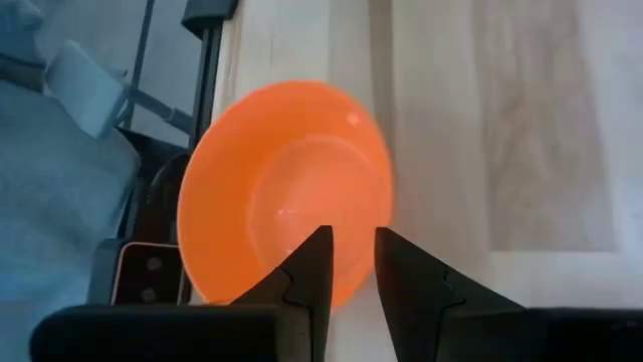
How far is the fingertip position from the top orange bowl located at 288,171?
About 9 centimetres from the top orange bowl located at 288,171.
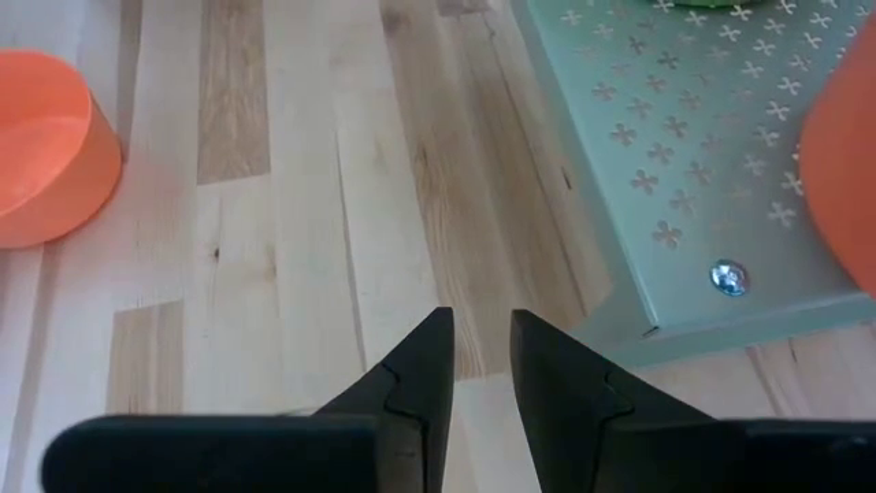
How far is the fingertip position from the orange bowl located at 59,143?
About 32 centimetres from the orange bowl located at 59,143.
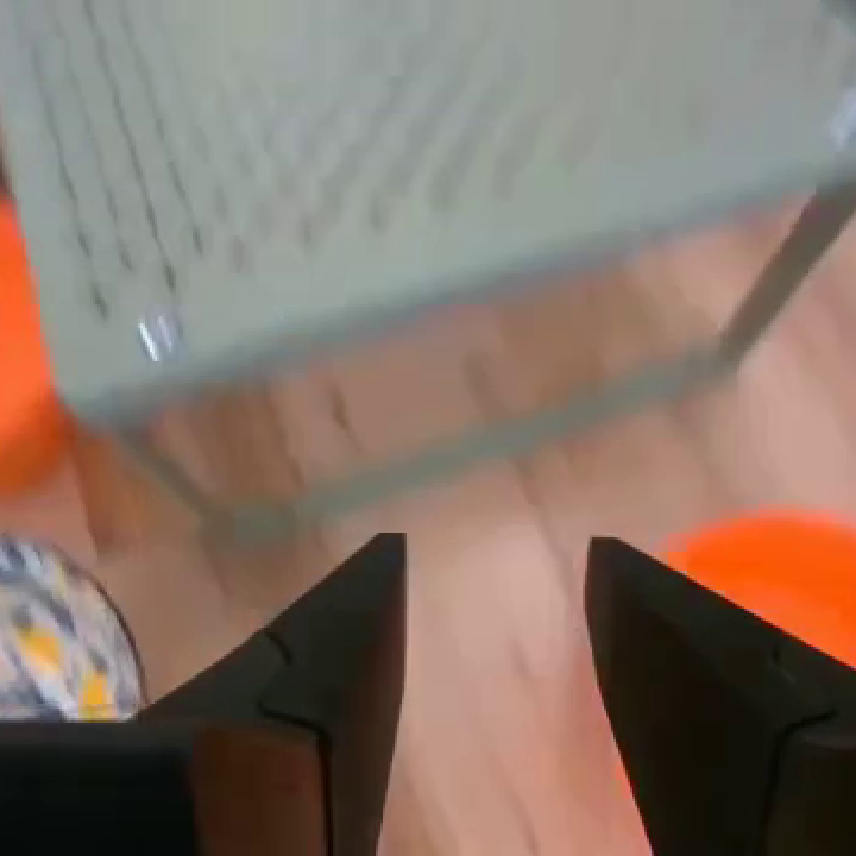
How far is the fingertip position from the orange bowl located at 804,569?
About 20 centimetres from the orange bowl located at 804,569.
